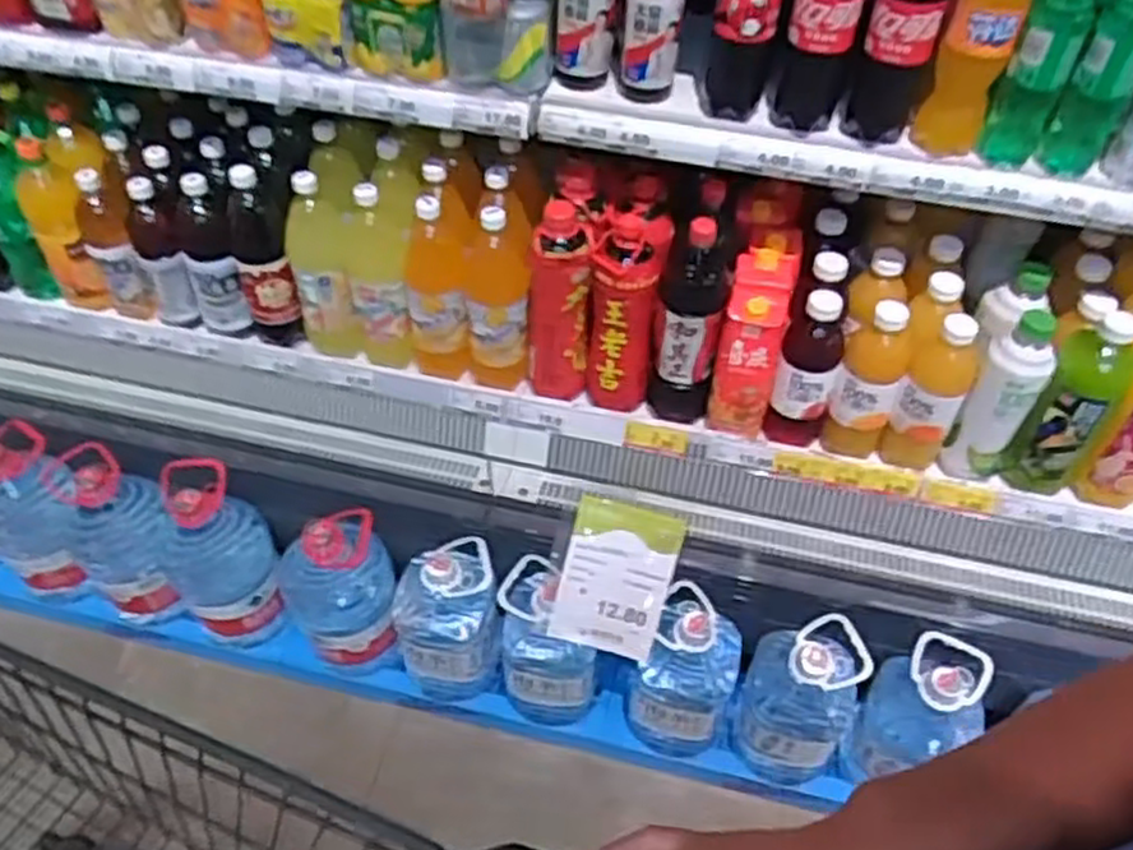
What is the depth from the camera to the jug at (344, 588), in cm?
136.8
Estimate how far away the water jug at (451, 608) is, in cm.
136.9
